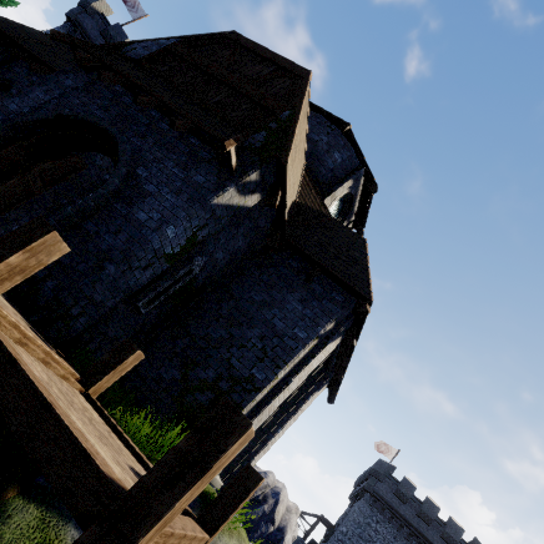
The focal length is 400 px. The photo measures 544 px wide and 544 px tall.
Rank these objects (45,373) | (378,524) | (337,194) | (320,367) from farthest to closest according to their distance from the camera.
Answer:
(378,524) > (337,194) > (320,367) > (45,373)

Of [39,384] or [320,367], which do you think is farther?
[320,367]

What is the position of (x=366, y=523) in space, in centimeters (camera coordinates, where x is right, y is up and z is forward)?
(861, -2295, 3424)

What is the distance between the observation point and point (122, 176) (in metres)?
8.65

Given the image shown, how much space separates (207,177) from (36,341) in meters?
4.85

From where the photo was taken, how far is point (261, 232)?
11080 mm

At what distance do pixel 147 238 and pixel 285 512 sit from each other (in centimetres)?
1294

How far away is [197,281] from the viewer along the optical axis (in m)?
10.1

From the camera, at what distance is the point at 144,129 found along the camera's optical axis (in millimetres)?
9851

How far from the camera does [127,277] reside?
7.87m

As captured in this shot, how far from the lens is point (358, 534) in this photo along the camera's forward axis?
111 feet

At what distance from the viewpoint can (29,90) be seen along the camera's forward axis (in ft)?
35.1

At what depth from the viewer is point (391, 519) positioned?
34.3m

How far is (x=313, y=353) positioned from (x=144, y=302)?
4377 millimetres

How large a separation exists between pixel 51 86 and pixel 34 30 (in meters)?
12.6

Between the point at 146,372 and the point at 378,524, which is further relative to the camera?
the point at 378,524

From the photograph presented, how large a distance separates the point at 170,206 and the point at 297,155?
4470mm

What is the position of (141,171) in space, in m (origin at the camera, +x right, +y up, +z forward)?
(-2.80, 2.13, 8.99)

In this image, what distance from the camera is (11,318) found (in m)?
4.83

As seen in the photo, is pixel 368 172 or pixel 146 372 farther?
pixel 368 172

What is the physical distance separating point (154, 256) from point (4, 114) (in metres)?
5.64

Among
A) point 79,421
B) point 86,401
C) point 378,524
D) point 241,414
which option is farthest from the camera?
point 378,524

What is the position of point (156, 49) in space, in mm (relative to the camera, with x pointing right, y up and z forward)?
(-3179, 6145, 11850)
